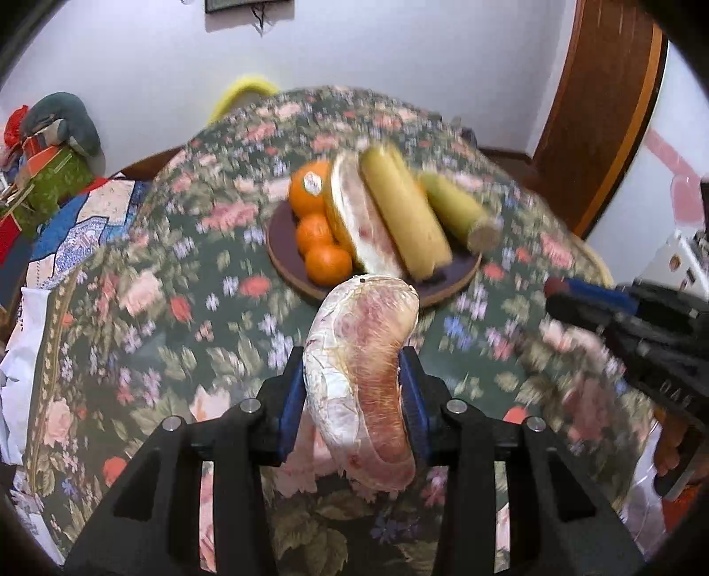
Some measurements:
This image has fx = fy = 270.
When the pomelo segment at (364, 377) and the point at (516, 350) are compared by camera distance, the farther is the point at (516, 350).
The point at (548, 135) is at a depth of 150.2 cm.
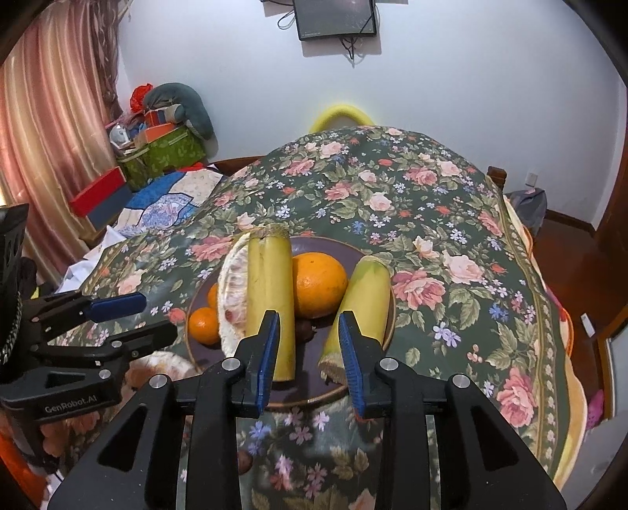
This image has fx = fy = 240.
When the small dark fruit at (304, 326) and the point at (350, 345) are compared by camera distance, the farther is the small dark fruit at (304, 326).
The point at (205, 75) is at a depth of 112.8 cm.
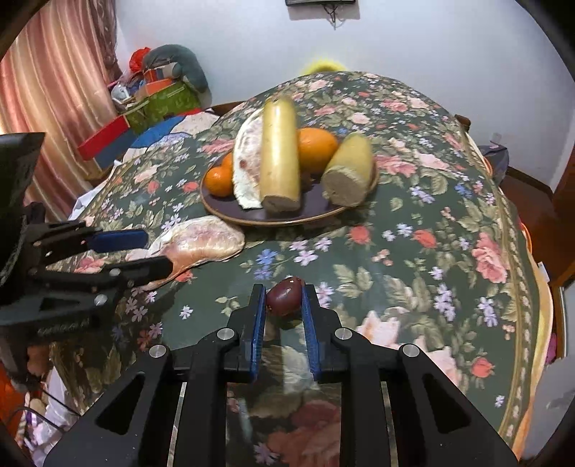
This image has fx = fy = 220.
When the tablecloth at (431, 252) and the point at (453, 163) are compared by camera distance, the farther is the point at (453, 163).
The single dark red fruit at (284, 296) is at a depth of 11.1 cm.
